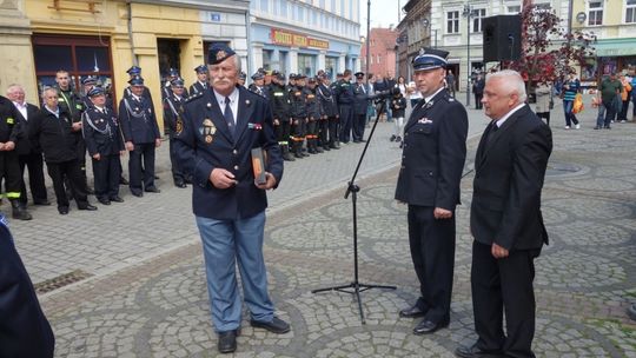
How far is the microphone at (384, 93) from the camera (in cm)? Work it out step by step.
Edge pixels: (369, 97), (399, 90)
Physical span across the view ≈ 26.2 cm
Span in pixels = √((399 - 369)² + (97 - 90)²) = 31 px
Focal length ≈ 530 px
Depth = focal length × physical span / span in pixels = 530 × 26.2 / 31 = 447.9 cm
